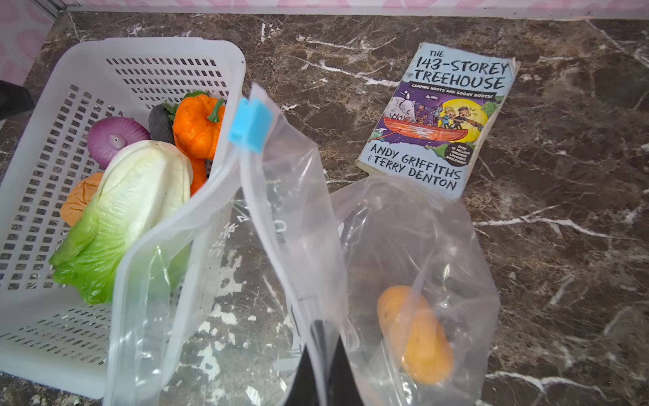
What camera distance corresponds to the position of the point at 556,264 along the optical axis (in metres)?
0.266

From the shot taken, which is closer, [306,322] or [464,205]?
[306,322]

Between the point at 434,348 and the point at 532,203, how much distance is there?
0.210 meters

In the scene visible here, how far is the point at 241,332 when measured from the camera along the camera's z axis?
0.294 meters

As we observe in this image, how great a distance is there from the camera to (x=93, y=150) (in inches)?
11.97

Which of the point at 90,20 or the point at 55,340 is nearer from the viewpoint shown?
the point at 55,340

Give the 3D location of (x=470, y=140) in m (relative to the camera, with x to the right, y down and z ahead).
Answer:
(0.182, -0.073, 0.279)

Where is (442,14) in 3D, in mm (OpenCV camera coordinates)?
(195, -288, 369)

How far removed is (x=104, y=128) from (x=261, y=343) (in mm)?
337

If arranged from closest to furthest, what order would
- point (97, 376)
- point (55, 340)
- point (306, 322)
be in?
point (306, 322) → point (97, 376) → point (55, 340)

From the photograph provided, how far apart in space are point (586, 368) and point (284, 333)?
333mm

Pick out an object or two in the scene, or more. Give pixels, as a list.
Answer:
- blue slider [250,124]
- bag [404,228]

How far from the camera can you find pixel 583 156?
0.288m

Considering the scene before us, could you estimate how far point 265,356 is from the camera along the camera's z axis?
0.933ft

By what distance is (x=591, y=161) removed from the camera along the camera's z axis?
28.5 centimetres

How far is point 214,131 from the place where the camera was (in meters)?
0.293

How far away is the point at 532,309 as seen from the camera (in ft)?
0.850

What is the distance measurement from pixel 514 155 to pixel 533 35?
18.4cm
